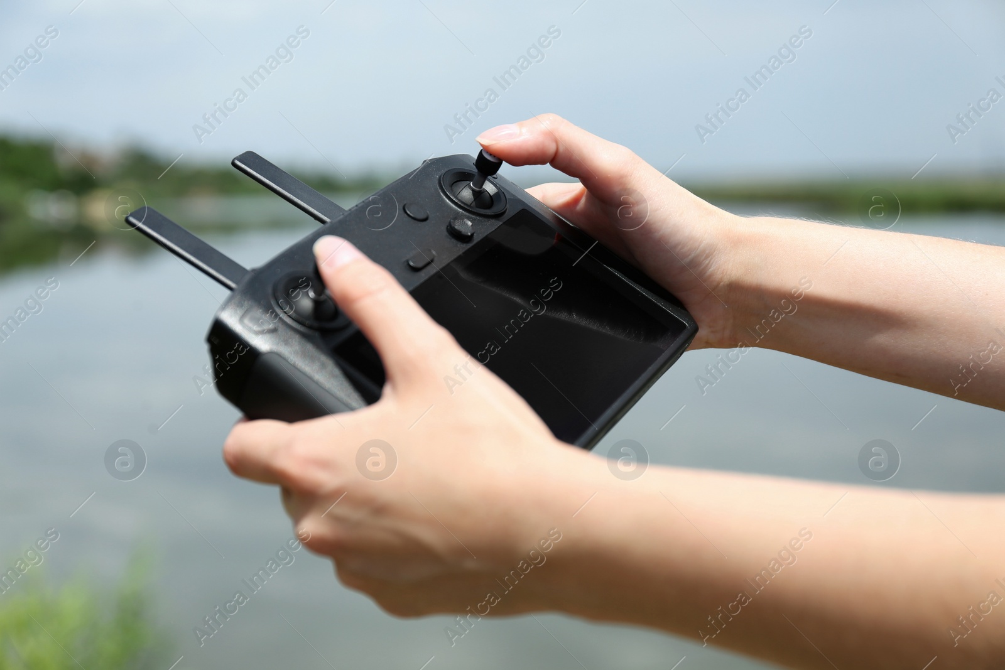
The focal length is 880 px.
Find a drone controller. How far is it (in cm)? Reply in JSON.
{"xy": [460, 283], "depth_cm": 32.4}
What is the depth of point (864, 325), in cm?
38.5
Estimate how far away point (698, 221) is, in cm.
39.6
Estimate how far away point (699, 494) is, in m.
0.24
